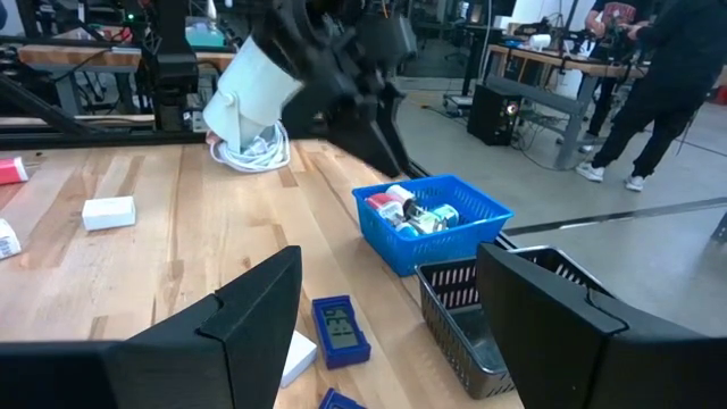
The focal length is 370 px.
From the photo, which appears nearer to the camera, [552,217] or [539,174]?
[552,217]

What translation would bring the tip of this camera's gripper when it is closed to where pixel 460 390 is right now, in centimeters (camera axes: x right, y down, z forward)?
(6.4, 12.2, 16.9)

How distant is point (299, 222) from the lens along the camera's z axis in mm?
470

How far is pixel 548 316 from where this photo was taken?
2.81 inches

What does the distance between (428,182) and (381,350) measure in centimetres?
23.8

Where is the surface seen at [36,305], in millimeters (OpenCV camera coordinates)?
(-279, 86, 314)

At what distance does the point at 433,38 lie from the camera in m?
4.385

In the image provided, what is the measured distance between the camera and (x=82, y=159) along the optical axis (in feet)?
1.907

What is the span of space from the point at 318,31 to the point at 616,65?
2.776 m

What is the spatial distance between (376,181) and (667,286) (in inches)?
77.00

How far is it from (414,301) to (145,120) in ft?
2.072

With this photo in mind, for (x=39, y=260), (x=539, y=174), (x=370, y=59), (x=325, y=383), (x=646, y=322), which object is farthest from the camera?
(x=539, y=174)

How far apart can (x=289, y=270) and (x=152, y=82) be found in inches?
24.32

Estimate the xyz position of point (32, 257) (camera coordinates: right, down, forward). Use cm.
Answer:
(-33.1, 5.3, 36.8)

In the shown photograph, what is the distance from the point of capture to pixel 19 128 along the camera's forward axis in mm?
619

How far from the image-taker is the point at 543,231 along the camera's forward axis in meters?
2.200

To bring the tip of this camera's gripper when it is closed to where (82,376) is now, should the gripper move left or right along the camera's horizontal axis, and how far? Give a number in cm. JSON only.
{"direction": "left", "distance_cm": 3.7}

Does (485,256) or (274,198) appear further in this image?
(274,198)

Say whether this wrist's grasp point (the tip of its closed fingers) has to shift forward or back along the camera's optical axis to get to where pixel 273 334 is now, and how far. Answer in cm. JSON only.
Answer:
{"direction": "back", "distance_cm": 2.7}

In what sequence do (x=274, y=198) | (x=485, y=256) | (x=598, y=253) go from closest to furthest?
(x=485, y=256), (x=274, y=198), (x=598, y=253)

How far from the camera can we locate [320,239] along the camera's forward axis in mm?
440

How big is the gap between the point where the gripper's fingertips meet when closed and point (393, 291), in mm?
271

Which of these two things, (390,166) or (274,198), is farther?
(274,198)

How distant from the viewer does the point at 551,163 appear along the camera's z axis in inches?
127.15

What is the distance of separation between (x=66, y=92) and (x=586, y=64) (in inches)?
110.25

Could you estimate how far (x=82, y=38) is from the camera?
160.3cm

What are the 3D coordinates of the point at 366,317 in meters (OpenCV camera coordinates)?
(0.004, 0.103, 0.336)
